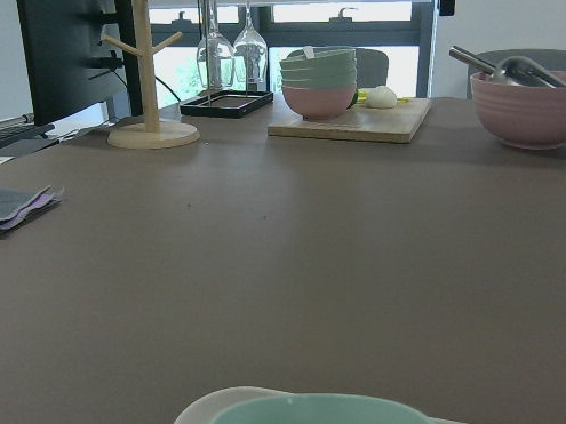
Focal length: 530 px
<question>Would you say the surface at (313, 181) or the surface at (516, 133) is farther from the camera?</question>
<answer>The more distant is the surface at (516, 133).</answer>
